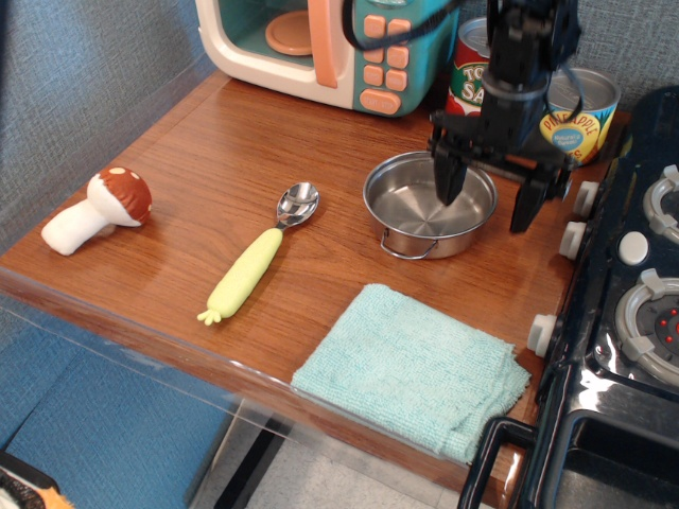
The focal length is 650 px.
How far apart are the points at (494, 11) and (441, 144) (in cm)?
9.9
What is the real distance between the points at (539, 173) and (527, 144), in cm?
2.0
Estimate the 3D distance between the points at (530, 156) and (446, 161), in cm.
6.0
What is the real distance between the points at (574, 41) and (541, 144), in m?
0.068
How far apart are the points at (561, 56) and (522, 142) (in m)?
0.063
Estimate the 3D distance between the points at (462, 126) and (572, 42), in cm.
8.7
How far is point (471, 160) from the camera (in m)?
0.447
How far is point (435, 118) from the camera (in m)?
0.443
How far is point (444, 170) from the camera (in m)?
0.454
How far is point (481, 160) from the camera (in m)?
0.443
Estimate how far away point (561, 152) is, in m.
0.417
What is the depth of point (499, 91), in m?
0.384
